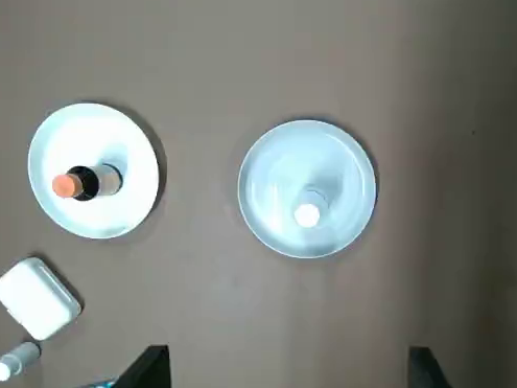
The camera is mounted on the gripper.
| the orange cap left-right relation to gripper | left |
| the orange cap along-axis distance ahead of gripper (meters) | 0.320 |
| Wrist image vertical direction from the gripper's centerline for the orange cap | up |
